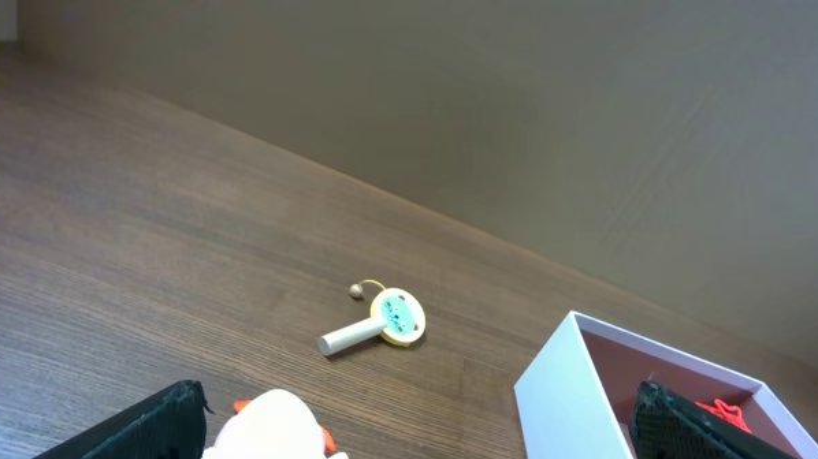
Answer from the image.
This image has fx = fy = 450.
the pink toy offset from the jaw tips along pointing direction - 0.072 metres
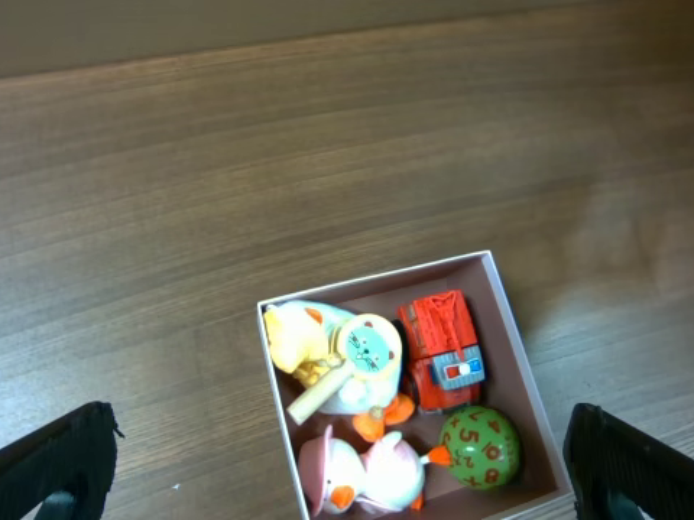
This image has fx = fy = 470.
the yellow disc rattle offset from the jaw tips along pointing direction - 0.216 metres
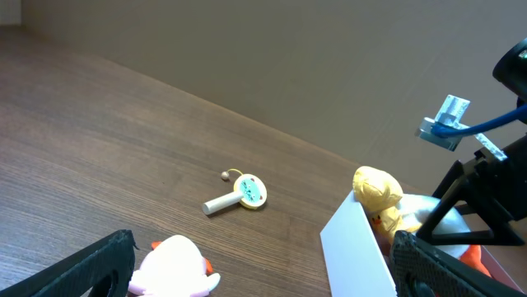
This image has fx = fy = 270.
the pink toy offset from the jaw tips along pointing direction - 0.072 metres
